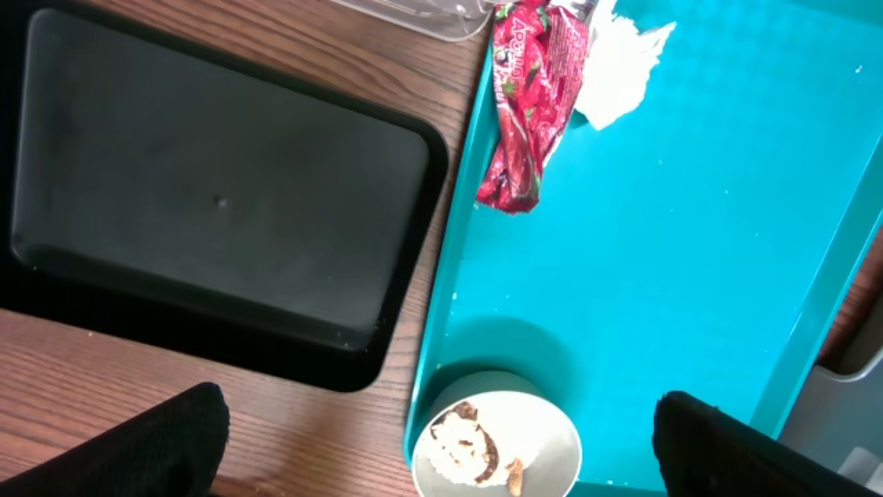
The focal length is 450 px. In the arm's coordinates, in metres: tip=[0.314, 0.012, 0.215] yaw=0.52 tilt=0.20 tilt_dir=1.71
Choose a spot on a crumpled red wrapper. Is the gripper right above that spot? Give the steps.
Crumpled red wrapper: at (522, 112)
Going straight down, the gripper lands at: (417, 214)
Error right in the image ≈ 0.063 m
Error up in the image ≈ 0.066 m
Image right, in the arm's axes = (cos(yaw), sin(yaw)) = (cos(0.52), sin(0.52)) = (0.868, 0.497)
Image up, in the arm's axes = (-sin(yaw), cos(yaw)) = (-0.497, 0.868)
Move = error right × image right + error up × image up = 0.063 × (0.868, 0.497) + 0.066 × (-0.497, 0.868) = (0.022, 0.089) m
Target = tip + move = (0.314, 0.012) + (0.022, 0.089) = (0.336, 0.101) m
Distance to move = √(0.022² + 0.089²) = 0.092 m
Lined up (within 0.02 m)? 0.092 ≥ 0.02, so no
